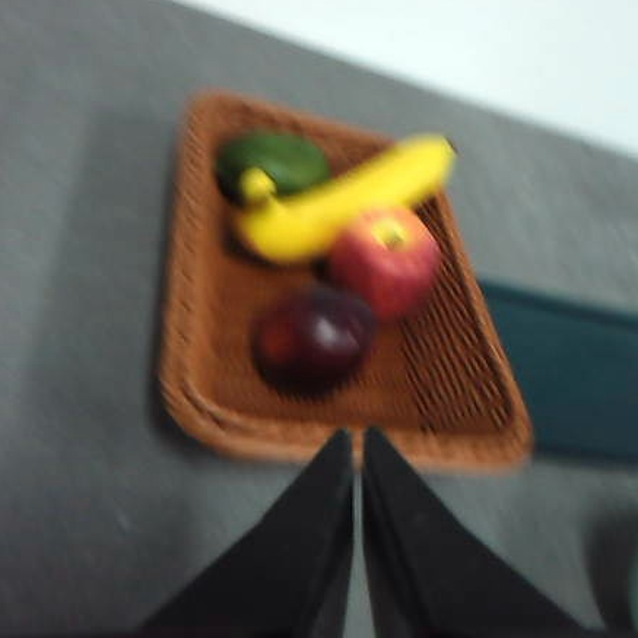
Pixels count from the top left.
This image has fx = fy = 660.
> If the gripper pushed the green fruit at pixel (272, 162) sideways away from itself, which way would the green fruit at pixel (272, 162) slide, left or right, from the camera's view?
left
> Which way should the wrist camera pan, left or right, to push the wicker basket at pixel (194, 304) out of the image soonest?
right
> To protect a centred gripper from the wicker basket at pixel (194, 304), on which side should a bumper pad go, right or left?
left
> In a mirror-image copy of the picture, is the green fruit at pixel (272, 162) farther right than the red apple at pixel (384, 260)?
yes
